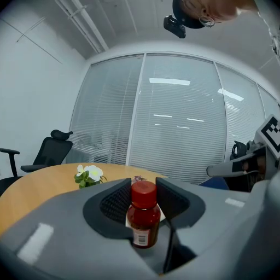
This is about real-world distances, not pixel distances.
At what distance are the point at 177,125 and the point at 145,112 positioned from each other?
0.38 metres

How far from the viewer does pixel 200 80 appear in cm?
77.8

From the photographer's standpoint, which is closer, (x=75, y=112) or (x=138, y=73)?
(x=138, y=73)

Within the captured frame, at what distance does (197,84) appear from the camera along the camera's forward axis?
2.580 feet

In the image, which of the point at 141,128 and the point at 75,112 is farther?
the point at 75,112

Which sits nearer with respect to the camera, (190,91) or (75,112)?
(190,91)

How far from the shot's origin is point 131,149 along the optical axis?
2.937 ft

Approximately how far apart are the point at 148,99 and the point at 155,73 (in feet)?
1.34

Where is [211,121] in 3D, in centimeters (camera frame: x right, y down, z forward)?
(81.5, -21.7, 74.2)

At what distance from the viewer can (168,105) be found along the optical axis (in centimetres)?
85.5

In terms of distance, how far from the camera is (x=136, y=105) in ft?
2.97

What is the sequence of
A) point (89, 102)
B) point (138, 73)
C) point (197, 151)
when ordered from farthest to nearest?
point (89, 102) → point (138, 73) → point (197, 151)

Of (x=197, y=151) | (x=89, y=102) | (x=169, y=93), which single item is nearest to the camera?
(x=197, y=151)

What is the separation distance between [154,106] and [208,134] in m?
0.69

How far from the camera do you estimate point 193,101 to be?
79.4 cm

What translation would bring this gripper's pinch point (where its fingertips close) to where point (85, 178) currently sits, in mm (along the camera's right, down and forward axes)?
(-216, 90, 150)

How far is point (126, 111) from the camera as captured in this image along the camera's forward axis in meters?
0.95

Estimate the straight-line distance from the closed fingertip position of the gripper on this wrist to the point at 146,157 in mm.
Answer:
778

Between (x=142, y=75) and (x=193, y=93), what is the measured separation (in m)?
0.70

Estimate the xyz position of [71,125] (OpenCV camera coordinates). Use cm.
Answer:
(-111.2, -23.1, 113.0)

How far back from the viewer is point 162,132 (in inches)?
33.65

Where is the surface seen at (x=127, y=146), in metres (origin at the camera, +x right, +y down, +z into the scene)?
(-0.144, 0.077, 0.917)

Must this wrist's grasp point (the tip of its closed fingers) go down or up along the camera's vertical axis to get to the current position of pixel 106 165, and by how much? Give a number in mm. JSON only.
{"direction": "down", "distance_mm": 202}

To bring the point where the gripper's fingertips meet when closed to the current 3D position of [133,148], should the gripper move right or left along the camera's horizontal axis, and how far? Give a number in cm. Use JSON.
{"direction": "left", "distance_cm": 8.5}

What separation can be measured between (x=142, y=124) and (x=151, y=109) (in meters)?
0.20

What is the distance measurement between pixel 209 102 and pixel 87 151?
5.593 feet

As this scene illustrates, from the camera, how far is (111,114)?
3.243 ft
